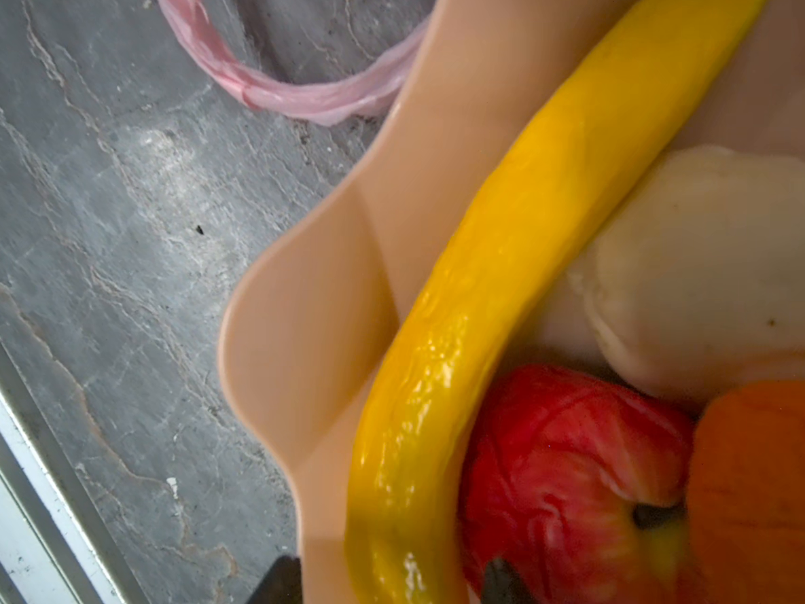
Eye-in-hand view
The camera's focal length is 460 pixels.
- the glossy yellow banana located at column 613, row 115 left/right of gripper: right
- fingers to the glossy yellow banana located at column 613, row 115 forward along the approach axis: 3.8cm
